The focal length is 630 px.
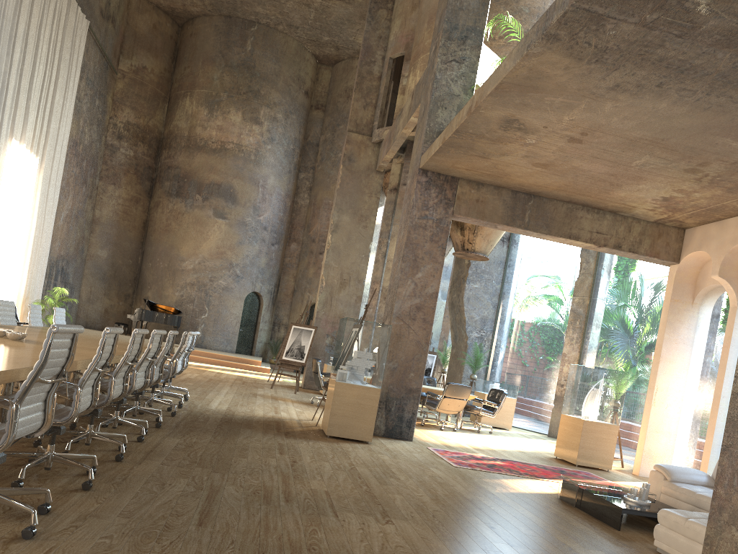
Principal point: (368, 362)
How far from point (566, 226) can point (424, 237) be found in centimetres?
218

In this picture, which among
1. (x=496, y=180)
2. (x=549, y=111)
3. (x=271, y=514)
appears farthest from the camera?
(x=496, y=180)

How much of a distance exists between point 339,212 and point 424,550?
42.2 feet

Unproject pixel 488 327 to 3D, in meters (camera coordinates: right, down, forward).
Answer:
(3.01, -0.88, 15.99)

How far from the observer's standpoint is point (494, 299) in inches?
629

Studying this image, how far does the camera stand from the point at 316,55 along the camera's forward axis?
76.0 feet

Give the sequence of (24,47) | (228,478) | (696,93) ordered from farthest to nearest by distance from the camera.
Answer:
(24,47)
(696,93)
(228,478)

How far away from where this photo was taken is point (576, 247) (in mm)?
19780

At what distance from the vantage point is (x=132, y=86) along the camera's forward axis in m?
21.4

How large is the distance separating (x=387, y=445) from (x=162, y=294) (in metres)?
15.7

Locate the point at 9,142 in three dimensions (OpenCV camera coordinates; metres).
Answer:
(-7.79, -4.77, 13.74)

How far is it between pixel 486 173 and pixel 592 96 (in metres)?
2.85

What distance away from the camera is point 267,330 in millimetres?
23484

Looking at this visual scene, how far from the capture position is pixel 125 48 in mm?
21130

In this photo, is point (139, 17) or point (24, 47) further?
point (139, 17)

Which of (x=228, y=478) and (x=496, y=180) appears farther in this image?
(x=496, y=180)

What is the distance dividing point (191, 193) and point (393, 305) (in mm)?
14846

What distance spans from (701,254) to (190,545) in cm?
893

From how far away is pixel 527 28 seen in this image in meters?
12.0

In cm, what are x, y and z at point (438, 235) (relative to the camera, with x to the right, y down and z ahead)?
(100, -182, 908)

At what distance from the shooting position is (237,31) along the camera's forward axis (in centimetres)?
2142

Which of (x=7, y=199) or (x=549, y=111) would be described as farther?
(x=7, y=199)

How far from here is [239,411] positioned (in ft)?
29.9
